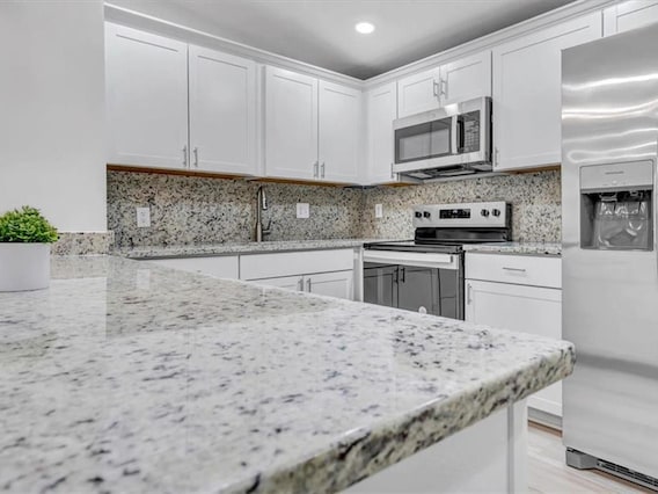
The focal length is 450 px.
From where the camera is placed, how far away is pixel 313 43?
3.27 meters

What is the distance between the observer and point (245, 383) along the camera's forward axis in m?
0.37

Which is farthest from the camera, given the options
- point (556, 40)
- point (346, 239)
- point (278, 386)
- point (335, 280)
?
point (346, 239)

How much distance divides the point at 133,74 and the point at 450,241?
2.27 metres

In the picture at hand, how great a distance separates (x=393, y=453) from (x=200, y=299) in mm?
548

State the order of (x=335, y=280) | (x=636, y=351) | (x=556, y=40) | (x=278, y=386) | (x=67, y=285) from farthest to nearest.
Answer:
(x=335, y=280), (x=556, y=40), (x=636, y=351), (x=67, y=285), (x=278, y=386)

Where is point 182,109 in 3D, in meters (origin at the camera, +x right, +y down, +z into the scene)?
(-0.89, -0.84, 2.76)

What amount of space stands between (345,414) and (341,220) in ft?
12.3

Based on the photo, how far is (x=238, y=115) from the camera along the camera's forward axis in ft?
9.81

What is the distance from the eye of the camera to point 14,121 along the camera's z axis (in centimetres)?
179

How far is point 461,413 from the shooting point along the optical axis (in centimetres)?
36

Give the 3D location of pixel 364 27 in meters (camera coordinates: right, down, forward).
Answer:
(0.23, -1.46, 2.98)

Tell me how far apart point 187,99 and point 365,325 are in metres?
2.58

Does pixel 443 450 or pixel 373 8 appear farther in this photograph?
pixel 373 8

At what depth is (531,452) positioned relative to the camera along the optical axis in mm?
2102

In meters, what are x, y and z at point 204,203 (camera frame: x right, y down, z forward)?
(-0.89, -0.31, 3.22)

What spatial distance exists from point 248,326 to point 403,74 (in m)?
3.17

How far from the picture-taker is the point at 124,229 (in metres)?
2.91

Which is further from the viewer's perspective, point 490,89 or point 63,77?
point 490,89

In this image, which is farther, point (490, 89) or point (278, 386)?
point (490, 89)

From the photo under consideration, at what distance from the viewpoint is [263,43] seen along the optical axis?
3.30 m

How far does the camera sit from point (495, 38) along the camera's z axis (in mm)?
2806

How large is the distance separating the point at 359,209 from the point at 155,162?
204cm
